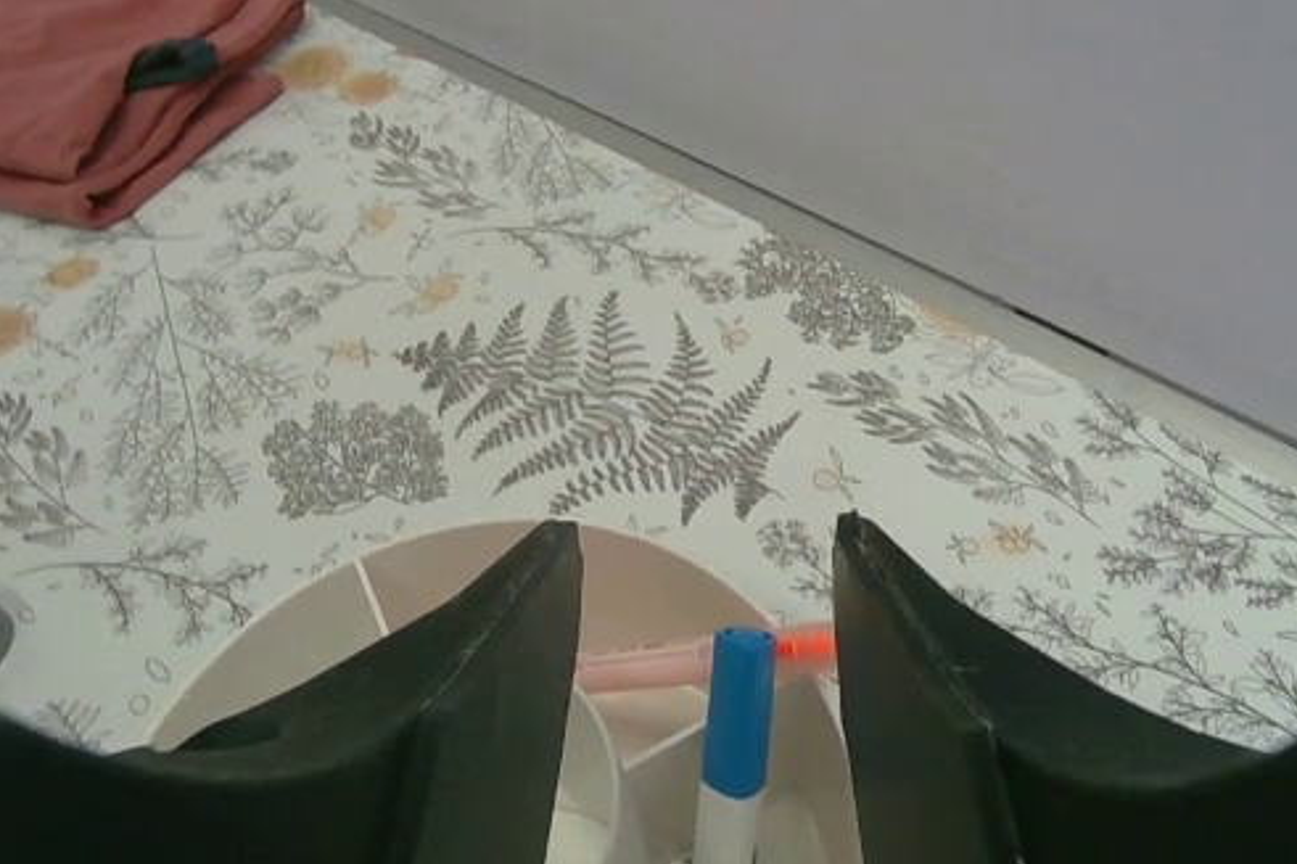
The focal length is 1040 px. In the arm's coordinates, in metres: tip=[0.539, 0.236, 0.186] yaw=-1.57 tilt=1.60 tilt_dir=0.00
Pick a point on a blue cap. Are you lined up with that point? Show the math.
Blue cap: at (746, 651)
Going straight down, the gripper lands at: (722, 720)
Gap right in the image ≈ 0.004 m
Gap up in the image ≈ 0.009 m
Image right, in the arm's axes = (cos(yaw), sin(yaw)) = (cos(-1.57), sin(-1.57)) = (0.001, -1.000)
Image up, in the arm's axes = (-sin(yaw), cos(yaw)) = (1.000, 0.001)
Move = gap right * image right + gap up * image up = 0.004 * (0.001, -1.000) + 0.009 * (1.000, 0.001) = (0.009, -0.004) m
Target = tip + move = (0.539, 0.236) + (0.009, -0.004) = (0.548, 0.232) m
Length of the move = sqrt(0.009^2 + (-0.004)^2) = 0.010 m
Lined up (within 0.02 m)? 0.010 < 0.02, so yes
